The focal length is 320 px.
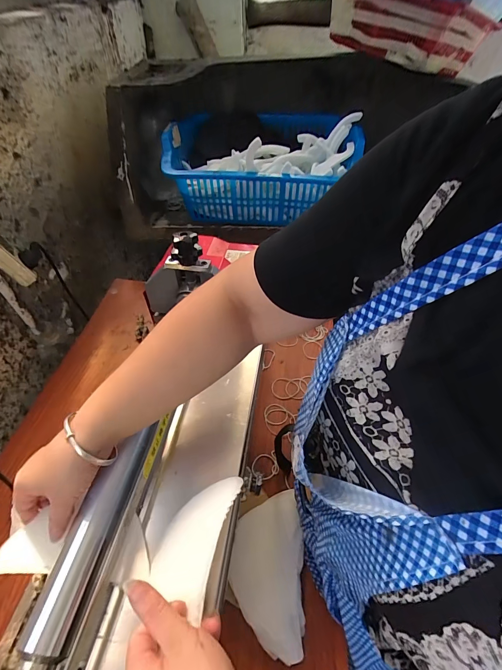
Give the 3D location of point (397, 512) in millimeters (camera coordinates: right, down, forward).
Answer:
(92, 112, 202)

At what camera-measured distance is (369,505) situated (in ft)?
0.725

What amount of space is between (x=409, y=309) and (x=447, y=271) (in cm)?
3.1

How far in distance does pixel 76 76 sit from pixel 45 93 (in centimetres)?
23.1

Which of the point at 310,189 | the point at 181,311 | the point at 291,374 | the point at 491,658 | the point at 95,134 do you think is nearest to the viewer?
the point at 491,658

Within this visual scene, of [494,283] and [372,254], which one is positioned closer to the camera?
[494,283]

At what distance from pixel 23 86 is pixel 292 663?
1.151 metres

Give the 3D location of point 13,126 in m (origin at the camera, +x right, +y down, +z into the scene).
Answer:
(-0.509, -0.447, 0.687)

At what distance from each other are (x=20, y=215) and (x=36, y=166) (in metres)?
0.149

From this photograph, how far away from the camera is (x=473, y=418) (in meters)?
0.168

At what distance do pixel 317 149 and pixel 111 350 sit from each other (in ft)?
2.527

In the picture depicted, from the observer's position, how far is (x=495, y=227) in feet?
0.569

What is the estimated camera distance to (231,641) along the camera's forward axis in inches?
16.27

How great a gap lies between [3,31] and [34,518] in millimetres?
940

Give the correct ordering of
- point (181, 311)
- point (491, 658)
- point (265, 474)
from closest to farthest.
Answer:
1. point (491, 658)
2. point (181, 311)
3. point (265, 474)

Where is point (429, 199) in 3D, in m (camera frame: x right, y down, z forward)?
(0.105, -0.080, 0.188)

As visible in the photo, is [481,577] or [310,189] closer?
[481,577]

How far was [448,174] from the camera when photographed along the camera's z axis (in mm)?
183

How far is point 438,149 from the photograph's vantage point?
18.7 centimetres

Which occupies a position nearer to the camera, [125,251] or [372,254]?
[372,254]

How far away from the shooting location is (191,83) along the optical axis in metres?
0.956

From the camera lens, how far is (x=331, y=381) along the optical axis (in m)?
0.254

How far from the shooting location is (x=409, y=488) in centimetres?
20.2
